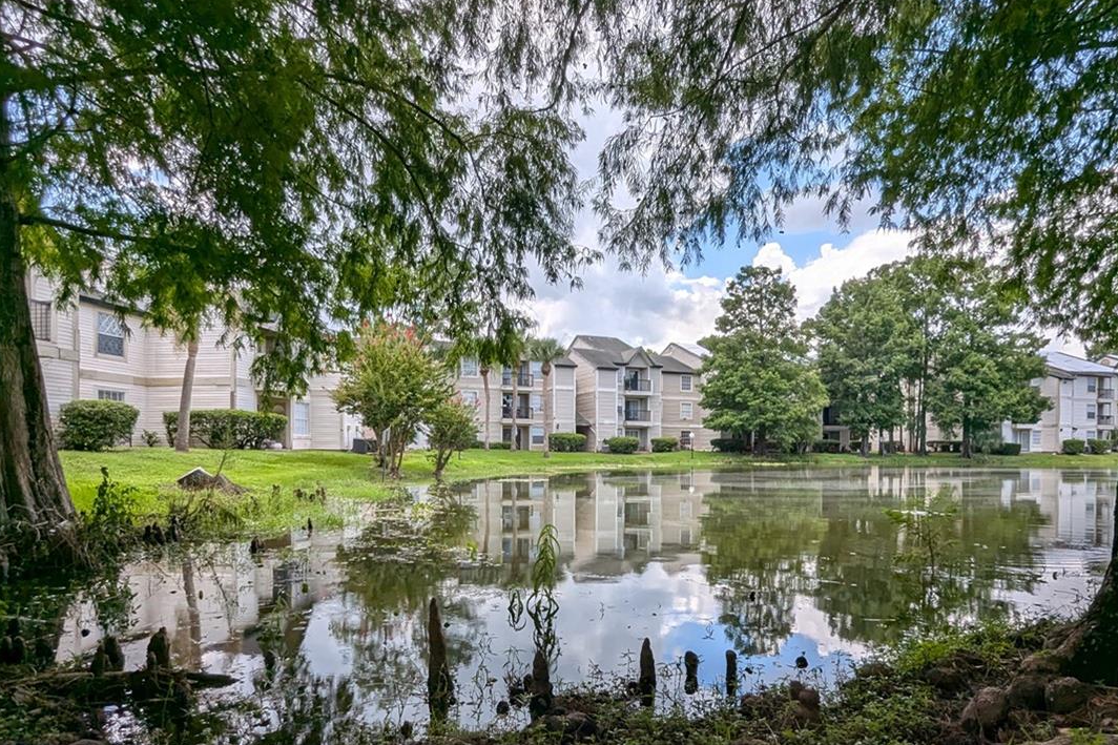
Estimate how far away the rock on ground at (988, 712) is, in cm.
314.6
